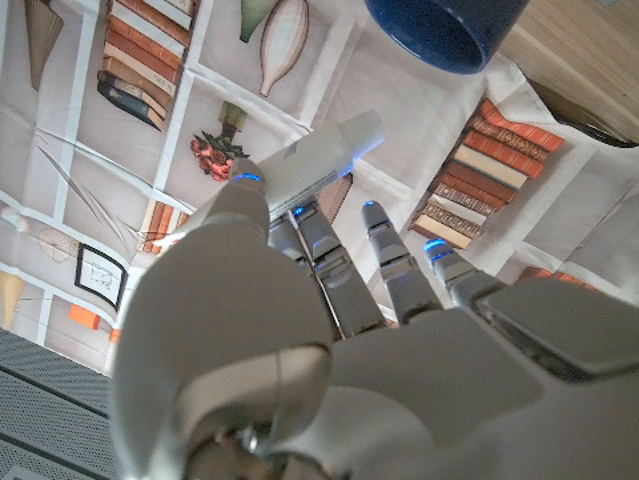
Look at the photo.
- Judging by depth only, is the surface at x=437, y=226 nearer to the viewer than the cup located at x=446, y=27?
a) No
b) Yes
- a) No
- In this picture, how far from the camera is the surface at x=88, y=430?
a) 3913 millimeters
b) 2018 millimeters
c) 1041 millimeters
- c) 1041 millimeters
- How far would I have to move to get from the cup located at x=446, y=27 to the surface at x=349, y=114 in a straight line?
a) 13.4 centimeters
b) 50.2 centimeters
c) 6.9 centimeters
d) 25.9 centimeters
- d) 25.9 centimeters
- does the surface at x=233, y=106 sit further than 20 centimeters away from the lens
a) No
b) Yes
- b) Yes
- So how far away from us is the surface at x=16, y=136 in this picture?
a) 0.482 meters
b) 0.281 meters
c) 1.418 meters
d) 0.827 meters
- a) 0.482 meters
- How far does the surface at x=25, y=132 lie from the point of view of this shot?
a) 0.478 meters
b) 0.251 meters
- a) 0.478 meters
